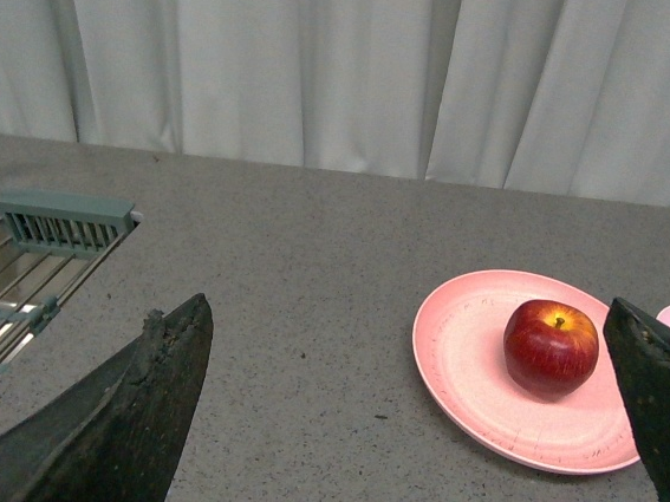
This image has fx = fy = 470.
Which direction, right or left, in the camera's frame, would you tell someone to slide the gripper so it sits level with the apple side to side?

Right

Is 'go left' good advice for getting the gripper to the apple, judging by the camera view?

No

